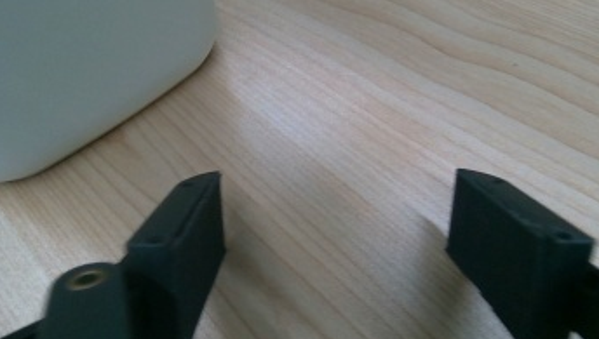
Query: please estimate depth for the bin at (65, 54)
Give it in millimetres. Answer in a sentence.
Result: The bin at (65, 54) sits 99 mm from the camera.
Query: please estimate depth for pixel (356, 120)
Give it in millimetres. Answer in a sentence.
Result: Pixel (356, 120) sits 128 mm from the camera.
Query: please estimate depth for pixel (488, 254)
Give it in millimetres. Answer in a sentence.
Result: Pixel (488, 254) sits 74 mm from the camera.
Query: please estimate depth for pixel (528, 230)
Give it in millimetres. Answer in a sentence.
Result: Pixel (528, 230) sits 64 mm from the camera.
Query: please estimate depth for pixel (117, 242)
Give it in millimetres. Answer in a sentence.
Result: Pixel (117, 242) sits 109 mm from the camera.
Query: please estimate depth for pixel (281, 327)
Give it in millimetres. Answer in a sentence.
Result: Pixel (281, 327) sits 96 mm from the camera.
